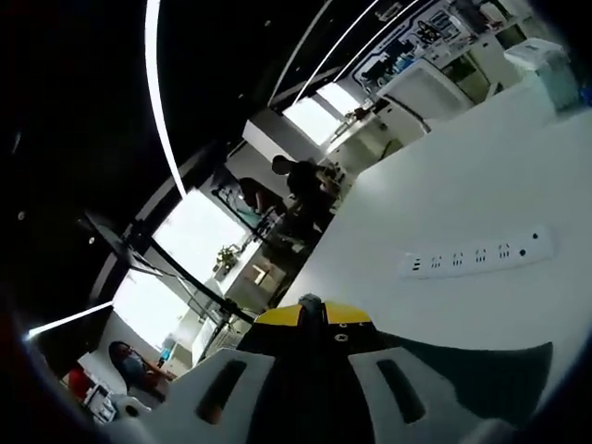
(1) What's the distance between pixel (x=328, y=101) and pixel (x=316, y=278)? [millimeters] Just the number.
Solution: 6045
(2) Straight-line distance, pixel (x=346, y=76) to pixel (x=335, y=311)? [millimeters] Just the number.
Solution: 7229
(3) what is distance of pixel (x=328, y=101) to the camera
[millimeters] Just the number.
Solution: 5292
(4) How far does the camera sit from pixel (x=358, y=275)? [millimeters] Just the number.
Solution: 439
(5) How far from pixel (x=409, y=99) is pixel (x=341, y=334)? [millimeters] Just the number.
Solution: 1074
